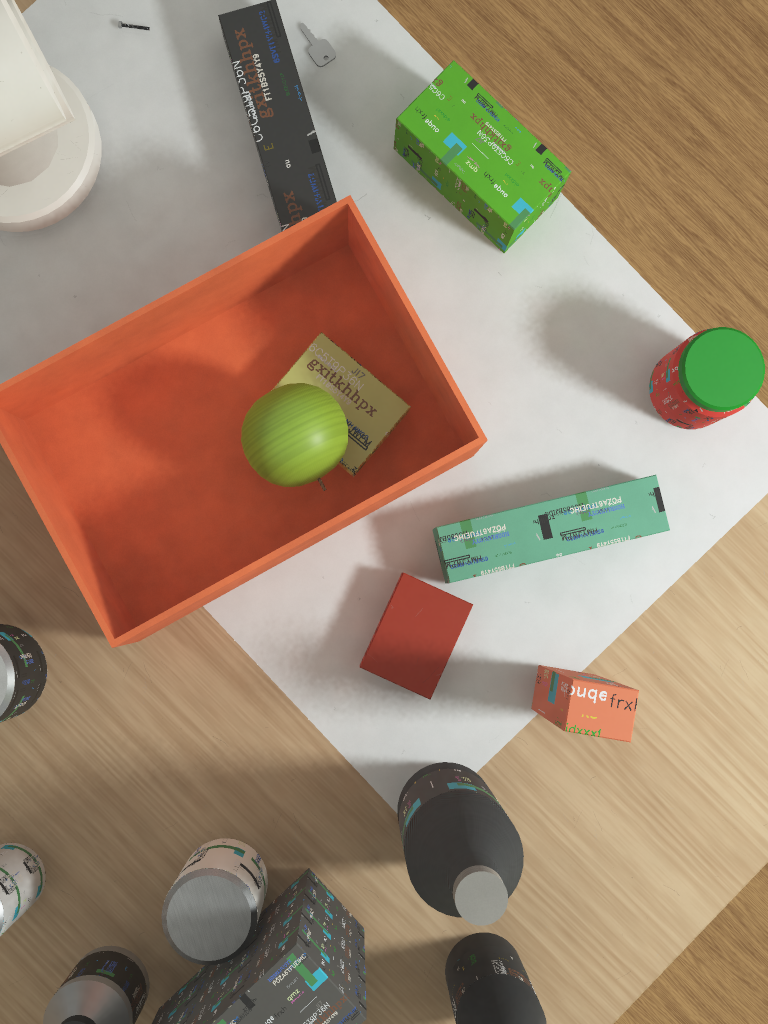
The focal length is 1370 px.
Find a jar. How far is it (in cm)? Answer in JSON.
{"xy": [707, 378], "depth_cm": 98.4}
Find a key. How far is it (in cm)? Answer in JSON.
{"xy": [318, 48], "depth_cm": 109.6}
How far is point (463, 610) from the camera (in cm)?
104.4
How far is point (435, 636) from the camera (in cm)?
104.3
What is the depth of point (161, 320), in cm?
100.6
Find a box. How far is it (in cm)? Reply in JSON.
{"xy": [479, 156], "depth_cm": 102.3}
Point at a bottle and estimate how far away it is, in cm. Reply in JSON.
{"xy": [459, 843], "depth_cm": 83.8}
